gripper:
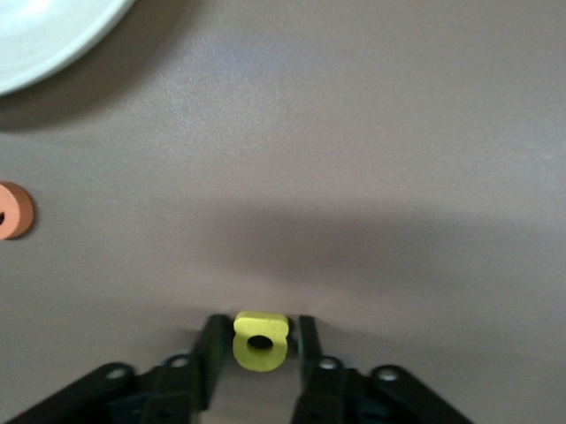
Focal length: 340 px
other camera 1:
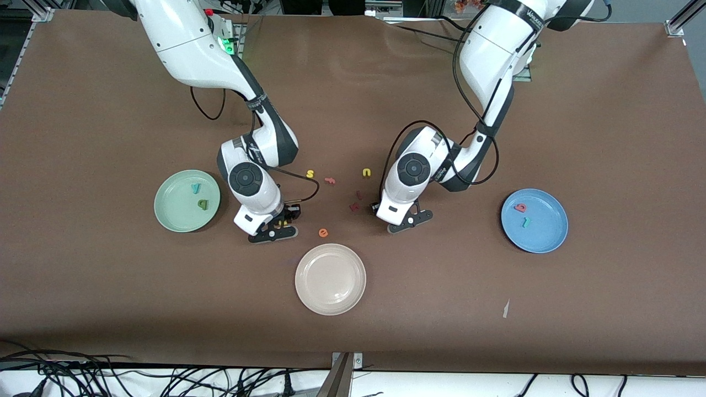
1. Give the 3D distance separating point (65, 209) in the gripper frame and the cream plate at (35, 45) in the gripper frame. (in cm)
6.6
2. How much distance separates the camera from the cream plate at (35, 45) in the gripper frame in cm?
12.6
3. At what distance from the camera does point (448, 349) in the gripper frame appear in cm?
15.7
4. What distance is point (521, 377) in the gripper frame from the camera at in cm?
15.8
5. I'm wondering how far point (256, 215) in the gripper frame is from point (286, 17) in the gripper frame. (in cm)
8.3
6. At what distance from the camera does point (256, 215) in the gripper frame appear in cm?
15.0
